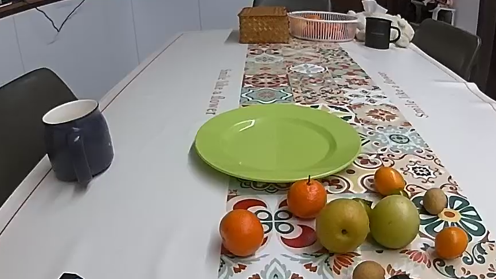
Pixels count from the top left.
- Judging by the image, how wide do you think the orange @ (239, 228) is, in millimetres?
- about 37 millimetres
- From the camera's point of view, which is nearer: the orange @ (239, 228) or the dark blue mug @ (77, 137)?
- the orange
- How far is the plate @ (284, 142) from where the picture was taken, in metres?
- about 0.489 metres
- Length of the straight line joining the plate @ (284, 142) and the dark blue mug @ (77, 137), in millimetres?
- about 275 millimetres
